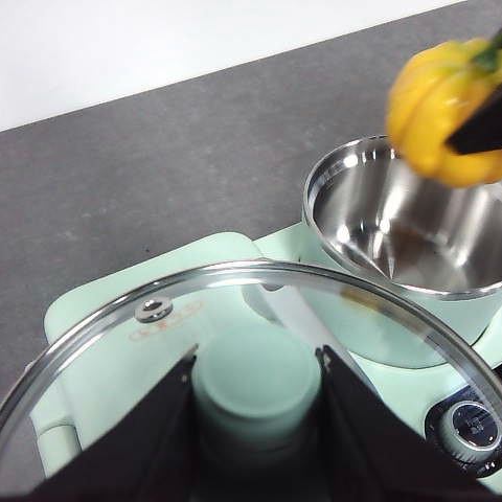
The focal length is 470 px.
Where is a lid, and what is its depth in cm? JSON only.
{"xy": [219, 370], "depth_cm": 10.6}
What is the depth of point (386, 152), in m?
0.37
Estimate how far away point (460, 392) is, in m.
0.32
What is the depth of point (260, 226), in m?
0.51
